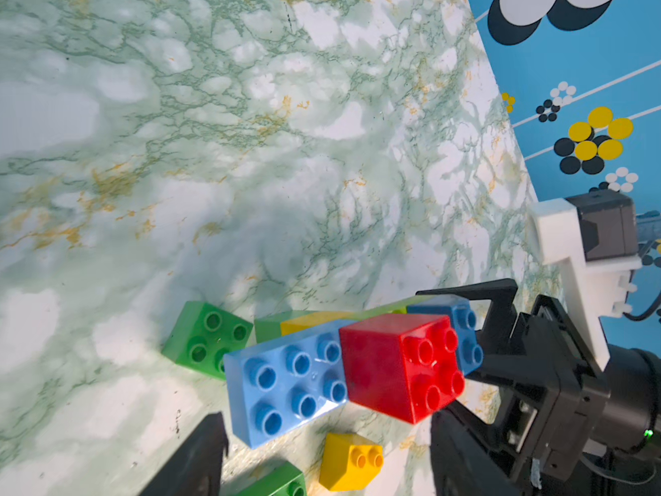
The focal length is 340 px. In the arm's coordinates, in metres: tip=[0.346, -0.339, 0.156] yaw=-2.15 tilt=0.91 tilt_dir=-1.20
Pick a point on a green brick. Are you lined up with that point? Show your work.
Green brick: at (210, 332)
Going straight down, the gripper lands at: (266, 409)
Error right in the picture ≈ 0.000 m
Error up in the picture ≈ 0.024 m
Picture right, in the arm's axes = (cos(yaw), sin(yaw)) = (cos(-2.15), sin(-2.15)) = (-0.547, -0.837)
Picture up, in the arm's axes = (-sin(yaw), cos(yaw)) = (0.837, -0.547)
Move = error right · picture right + error up · picture up = 0.000 · (-0.547, -0.837) + 0.024 · (0.837, -0.547) = (0.020, -0.013) m
New position = tip + move = (0.346, -0.339) + (0.020, -0.013) = (0.366, -0.352) m
Length of the move = √(0.020² + (-0.013)²) = 0.024 m
Lined up (within 0.02 m)? 0.024 ≥ 0.02, so no
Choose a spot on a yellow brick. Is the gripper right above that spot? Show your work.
Yellow brick: at (351, 454)
Going straight down, the gripper lands at: (266, 409)
Error right in the picture ≈ 0.107 m
Error up in the picture ≈ -0.054 m
Picture right, in the arm's axes = (cos(yaw), sin(yaw)) = (cos(-2.15), sin(-2.15)) = (-0.547, -0.837)
Picture up, in the arm's axes = (-sin(yaw), cos(yaw)) = (0.837, -0.547)
Move = error right · picture right + error up · picture up = 0.107 · (-0.547, -0.837) + (-0.054) · (0.837, -0.547) = (-0.104, -0.060) m
New position = tip + move = (0.346, -0.339) + (-0.104, -0.060) = (0.242, -0.399) m
Length of the move = √((-0.104)² + (-0.060)²) = 0.120 m
Lined up (within 0.02 m)? 0.120 ≥ 0.02, so no
